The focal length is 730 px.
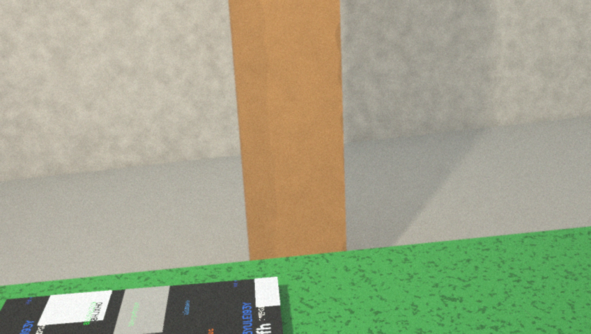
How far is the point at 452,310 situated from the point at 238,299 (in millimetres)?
167

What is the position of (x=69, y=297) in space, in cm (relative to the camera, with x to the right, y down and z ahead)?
(-18.3, 10.5, 58.7)

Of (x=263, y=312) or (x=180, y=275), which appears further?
(x=180, y=275)

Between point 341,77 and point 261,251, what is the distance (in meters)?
0.57

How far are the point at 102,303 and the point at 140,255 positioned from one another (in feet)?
6.85

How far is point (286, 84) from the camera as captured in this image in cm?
198.1

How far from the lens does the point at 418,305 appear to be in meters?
0.57

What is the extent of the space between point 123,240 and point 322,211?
952 mm

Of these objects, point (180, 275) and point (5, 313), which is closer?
point (5, 313)

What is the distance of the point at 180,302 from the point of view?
572 millimetres

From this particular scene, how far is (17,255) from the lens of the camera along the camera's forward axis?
2.66 m

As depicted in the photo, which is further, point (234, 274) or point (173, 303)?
point (234, 274)

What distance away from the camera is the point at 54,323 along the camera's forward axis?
1.811ft

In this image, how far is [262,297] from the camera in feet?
1.88

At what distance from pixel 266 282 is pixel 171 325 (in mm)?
89

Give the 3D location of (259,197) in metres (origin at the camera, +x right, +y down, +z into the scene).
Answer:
(-0.103, 0.087, 2.092)

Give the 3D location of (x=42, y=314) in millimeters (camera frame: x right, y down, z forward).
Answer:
(-196, 115, 566)

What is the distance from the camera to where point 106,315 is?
22.02 inches

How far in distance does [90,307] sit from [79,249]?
2.21 metres

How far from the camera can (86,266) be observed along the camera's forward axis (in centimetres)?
255.2

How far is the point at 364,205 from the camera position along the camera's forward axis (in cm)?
291.2
